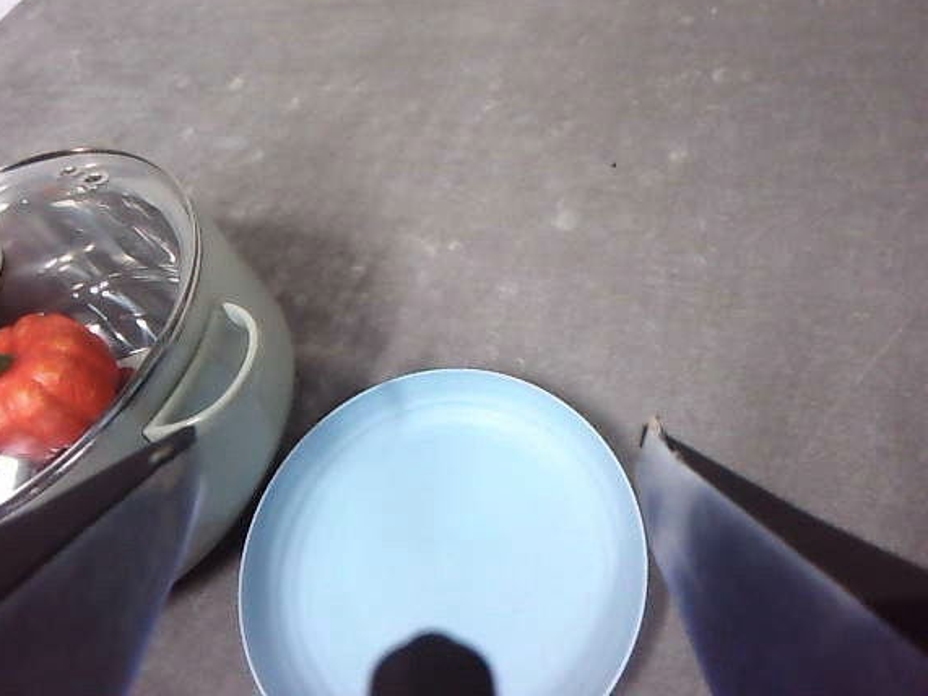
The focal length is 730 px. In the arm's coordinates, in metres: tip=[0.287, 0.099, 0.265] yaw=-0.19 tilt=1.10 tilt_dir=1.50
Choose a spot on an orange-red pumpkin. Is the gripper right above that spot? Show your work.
Orange-red pumpkin: pixel (39, 381)
Going straight down, the gripper lands: below the image
Offset right in the image ≈ -0.233 m
Offset up in the image ≈ 0.149 m
Image right, in the arm's axes = (cos(yaw), sin(yaw)) = (cos(-0.19), sin(-0.19)) = (0.982, -0.189)
Image up, in the arm's axes = (-sin(yaw), cos(yaw)) = (0.189, 0.982)
Move = offset right * image right + offset up * image up = -0.233 * (0.982, -0.189) + 0.149 * (0.189, 0.982) = (-0.201, 0.190) m
New position = tip + move = (0.287, 0.099) + (-0.201, 0.190) = (0.086, 0.289) m
Distance to move = sqrt((-0.201)^2 + 0.190^2) = 0.277 m
Lined up (within 0.02 m)? 0.277 >= 0.02, so no
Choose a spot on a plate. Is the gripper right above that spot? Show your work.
Plate: pixel (449, 540)
Going straight down, the gripper lands: below the image
Offset right in the image ≈ -0.038 m
Offset up in the image ≈ 0.087 m
Image right, in the arm's axes = (cos(yaw), sin(yaw)) = (cos(-0.19), sin(-0.19)) = (0.982, -0.189)
Image up, in the arm's axes = (-sin(yaw), cos(yaw)) = (0.189, 0.982)
Move = offset right * image right + offset up * image up = -0.038 * (0.982, -0.189) + 0.087 * (0.189, 0.982) = (-0.021, 0.093) m
New position = tip + move = (0.287, 0.099) + (-0.021, 0.093) = (0.266, 0.192) m
Distance to move = sqrt((-0.021)^2 + 0.093^2) = 0.095 m
Lined up (within 0.02 m)? 0.095 >= 0.02, so no
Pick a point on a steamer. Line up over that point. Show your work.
Steamer: pixel (238, 387)
Going straight down, the gripper lands: below the image
Offset right in the image ≈ -0.108 m
Offset up in the image ≈ 0.112 m
Image right, in the arm's axes = (cos(yaw), sin(yaw)) = (cos(-0.19), sin(-0.19)) = (0.982, -0.189)
Image up, in the arm's axes = (-sin(yaw), cos(yaw)) = (0.189, 0.982)
Move = offset right * image right + offset up * image up = -0.108 * (0.982, -0.189) + 0.112 * (0.189, 0.982) = (-0.085, 0.130) m
New position = tip + move = (0.287, 0.099) + (-0.085, 0.130) = (0.202, 0.229) m
Distance to move = sqrt((-0.085)^2 + 0.130^2) = 0.155 m
Lined up already (within 0.02 m)? 0.155 >= 0.02, so no
